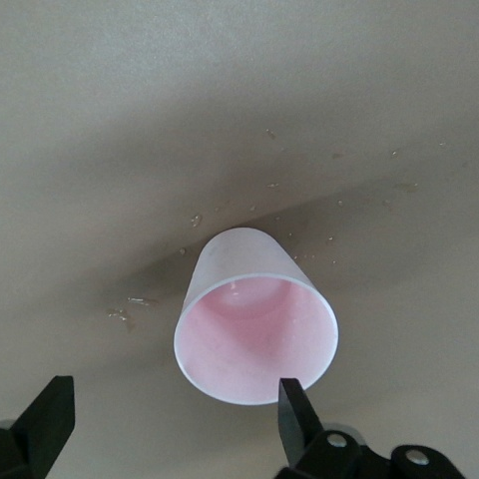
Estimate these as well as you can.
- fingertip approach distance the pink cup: 7.5 cm
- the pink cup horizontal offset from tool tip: Right by 5.2 cm
